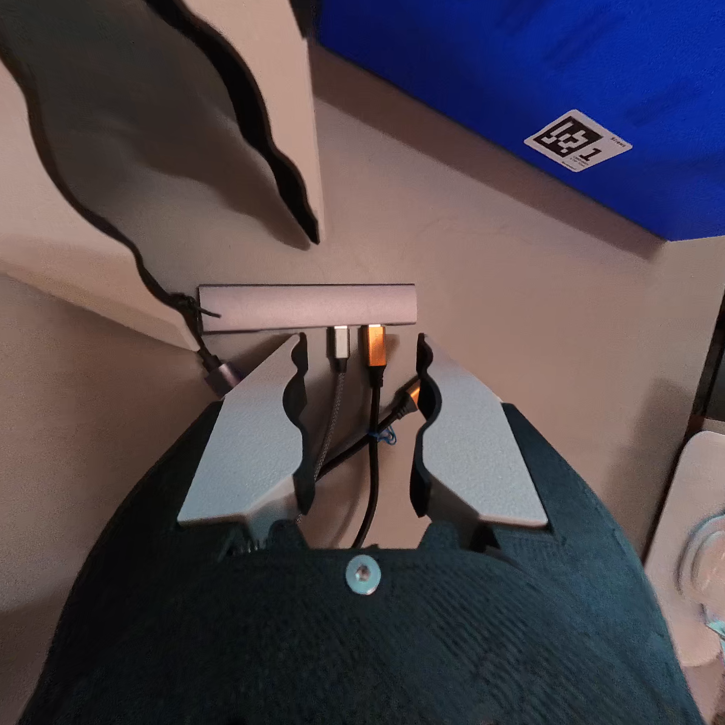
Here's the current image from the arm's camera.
Q1. For the silver plug at column 338, row 345 and point column 600, row 237, which is farther from the camera?
A1. Point column 600, row 237

Q2. Which is farther from the spot the photo was taken from, the white tag at column 576, row 141 or point column 239, row 89?
A2. The white tag at column 576, row 141

Q3. How far is point column 8, row 646 from where the picture was taken?
A3. 13.5 cm

Q4. Give me the depth of point column 313, row 436.
A4. 16.3 cm

Q5. What is the distance between the camera and point column 625, row 465?
A5. 24.0 cm

